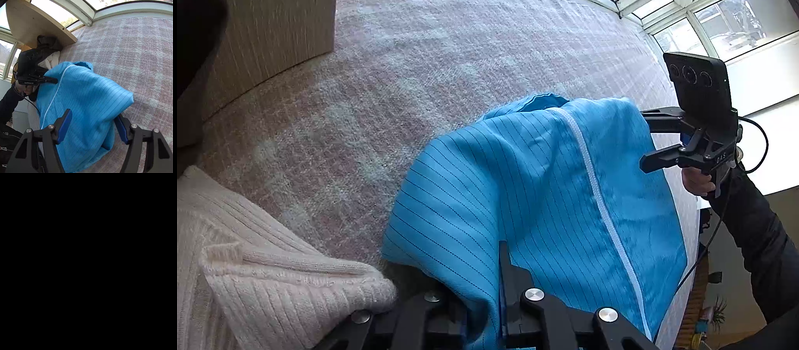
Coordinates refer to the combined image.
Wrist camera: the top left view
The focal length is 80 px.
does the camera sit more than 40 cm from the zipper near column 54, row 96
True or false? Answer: False
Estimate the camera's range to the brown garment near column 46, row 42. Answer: 26.8 cm
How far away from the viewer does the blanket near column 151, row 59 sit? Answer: 8.9 cm
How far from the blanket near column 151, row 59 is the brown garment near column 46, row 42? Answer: 34.0 cm
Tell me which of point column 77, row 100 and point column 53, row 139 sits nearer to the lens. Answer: Point column 53, row 139
